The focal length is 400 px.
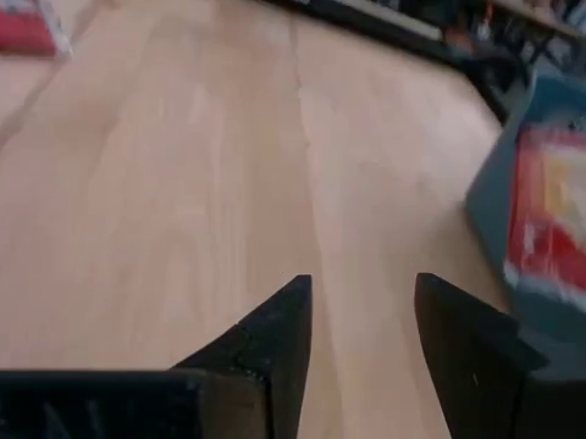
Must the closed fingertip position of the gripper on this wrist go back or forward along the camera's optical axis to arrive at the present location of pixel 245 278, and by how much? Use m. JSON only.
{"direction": "forward", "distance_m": 0.112}

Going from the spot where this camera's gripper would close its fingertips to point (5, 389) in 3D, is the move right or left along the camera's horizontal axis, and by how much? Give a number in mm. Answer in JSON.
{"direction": "left", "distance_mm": 45}

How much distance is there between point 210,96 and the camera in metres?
0.33

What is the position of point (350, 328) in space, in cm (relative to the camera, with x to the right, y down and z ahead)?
(3.3, 6.1, 21.8)

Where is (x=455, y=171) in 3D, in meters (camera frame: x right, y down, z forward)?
(0.162, -0.048, 0.380)

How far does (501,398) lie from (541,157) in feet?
0.79

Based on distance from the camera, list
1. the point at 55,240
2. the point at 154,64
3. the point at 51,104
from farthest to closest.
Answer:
the point at 154,64, the point at 51,104, the point at 55,240

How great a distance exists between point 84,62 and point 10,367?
0.23m

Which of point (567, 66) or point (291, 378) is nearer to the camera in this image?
point (291, 378)

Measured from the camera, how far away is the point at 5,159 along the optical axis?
22.5cm

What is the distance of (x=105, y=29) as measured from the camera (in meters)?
0.34

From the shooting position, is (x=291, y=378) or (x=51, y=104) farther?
(x=51, y=104)

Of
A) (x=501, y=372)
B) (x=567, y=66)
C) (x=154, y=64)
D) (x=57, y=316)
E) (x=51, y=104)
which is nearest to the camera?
(x=501, y=372)

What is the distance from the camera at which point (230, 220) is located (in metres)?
0.25

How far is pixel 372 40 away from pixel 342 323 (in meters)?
0.46

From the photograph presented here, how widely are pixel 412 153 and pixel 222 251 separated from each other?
23.0 cm

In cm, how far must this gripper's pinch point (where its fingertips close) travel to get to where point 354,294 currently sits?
13.2

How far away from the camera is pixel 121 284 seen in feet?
0.64

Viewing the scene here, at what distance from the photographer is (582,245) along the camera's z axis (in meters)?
0.20

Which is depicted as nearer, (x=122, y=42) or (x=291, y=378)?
(x=291, y=378)

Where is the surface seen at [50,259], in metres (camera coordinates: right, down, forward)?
(-0.114, 0.019, 0.194)

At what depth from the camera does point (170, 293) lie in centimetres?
20.0

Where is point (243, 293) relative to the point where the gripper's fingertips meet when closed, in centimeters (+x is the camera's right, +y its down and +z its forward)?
(-4.5, 2.0, 10.6)

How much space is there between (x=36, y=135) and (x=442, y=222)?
0.29 metres

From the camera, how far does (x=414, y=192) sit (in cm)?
33.3

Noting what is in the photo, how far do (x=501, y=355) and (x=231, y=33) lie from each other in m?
0.43

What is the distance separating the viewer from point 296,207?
27.1 centimetres
